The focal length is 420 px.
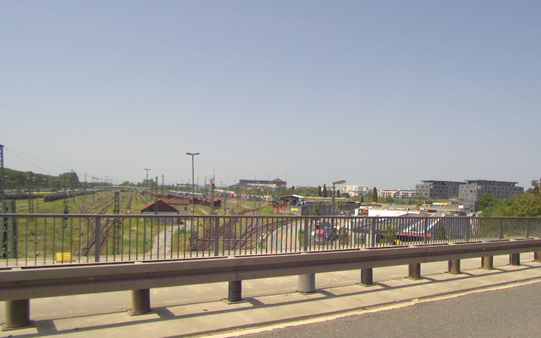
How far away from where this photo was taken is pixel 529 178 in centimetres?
6459

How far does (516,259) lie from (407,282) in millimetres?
4893

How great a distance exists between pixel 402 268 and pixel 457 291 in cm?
158

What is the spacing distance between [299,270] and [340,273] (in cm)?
199

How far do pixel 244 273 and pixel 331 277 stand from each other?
8.02 feet

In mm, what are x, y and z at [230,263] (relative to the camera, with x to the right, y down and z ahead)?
(-543, 1235, 5559)

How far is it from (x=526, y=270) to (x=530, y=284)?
4.34 feet

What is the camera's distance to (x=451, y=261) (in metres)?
8.70

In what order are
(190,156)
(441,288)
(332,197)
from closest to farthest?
1. (441,288)
2. (332,197)
3. (190,156)

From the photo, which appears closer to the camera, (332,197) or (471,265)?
(471,265)

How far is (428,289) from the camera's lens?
706cm

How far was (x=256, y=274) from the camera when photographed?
18.8 feet

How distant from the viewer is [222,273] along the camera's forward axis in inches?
213

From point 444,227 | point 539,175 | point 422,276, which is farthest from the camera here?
point 539,175

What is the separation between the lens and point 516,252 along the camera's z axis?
11.8 m

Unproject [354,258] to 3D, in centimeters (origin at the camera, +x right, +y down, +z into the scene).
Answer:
(138, 142, 678)

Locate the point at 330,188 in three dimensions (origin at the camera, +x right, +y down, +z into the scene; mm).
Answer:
(3545, 1118, 24653)

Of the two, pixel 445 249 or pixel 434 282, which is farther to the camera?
pixel 445 249

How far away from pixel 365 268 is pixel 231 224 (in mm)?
3068

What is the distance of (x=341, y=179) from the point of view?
81.2 ft

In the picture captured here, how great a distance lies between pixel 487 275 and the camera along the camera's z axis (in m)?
8.46

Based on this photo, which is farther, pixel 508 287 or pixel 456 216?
pixel 456 216

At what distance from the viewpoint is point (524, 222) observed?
16852 mm
